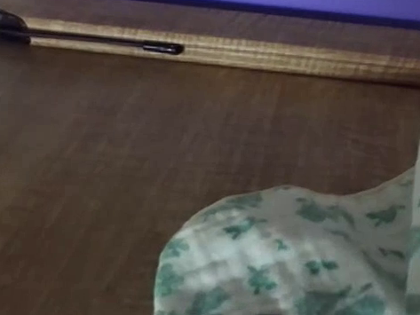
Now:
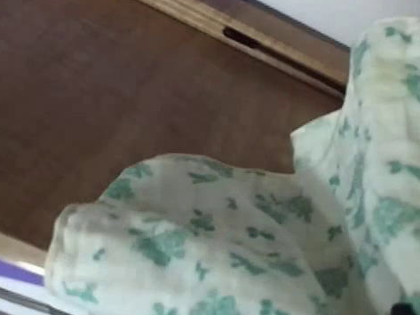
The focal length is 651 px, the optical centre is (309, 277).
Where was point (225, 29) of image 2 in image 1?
out of view
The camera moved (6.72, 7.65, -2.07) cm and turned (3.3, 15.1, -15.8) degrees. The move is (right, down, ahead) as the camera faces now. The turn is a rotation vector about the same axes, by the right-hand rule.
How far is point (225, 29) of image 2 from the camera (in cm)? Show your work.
Match in image 1: out of view, so can't triangulate
Depth by eye ≈ 37.8 cm
